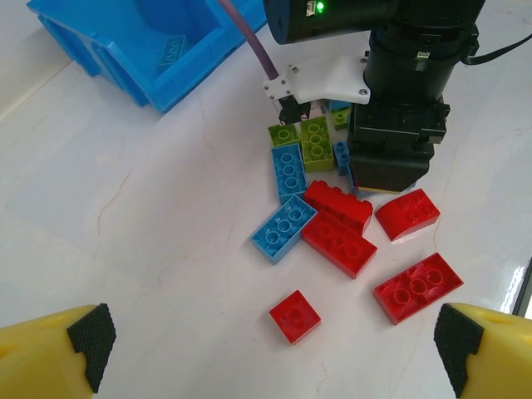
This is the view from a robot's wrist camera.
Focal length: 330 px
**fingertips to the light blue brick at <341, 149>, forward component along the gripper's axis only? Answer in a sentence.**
Moving straight along its axis, the tool tip reaches the level of the light blue brick at <341, 149> after 269 mm.

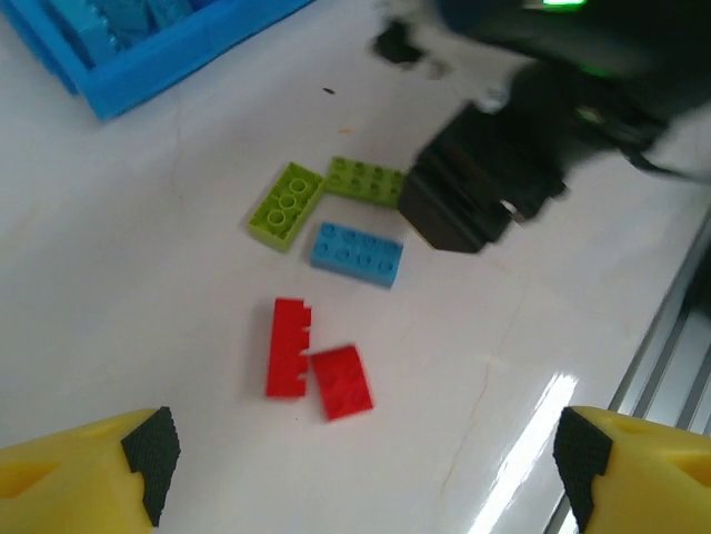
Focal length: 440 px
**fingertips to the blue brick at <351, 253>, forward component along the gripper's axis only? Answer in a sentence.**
Moving straight along its axis, the tool tip reaches the level of the blue brick at <351, 253> after 220 mm.

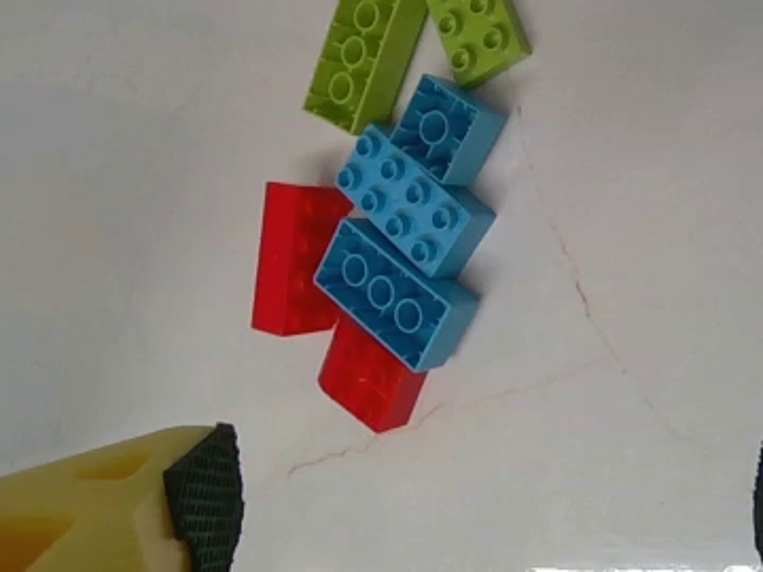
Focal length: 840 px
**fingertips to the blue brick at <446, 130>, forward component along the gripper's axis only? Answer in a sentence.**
Moving straight along its axis, the tool tip reaches the level of the blue brick at <446, 130> after 221 mm.

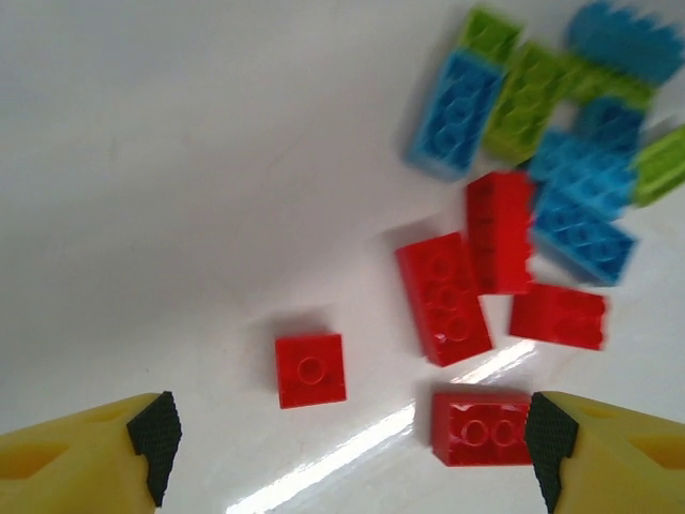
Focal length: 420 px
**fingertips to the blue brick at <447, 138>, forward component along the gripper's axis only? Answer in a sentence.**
Moving straight along its axis, the tool tip reaches the level of the blue brick at <447, 138> after 162 mm.

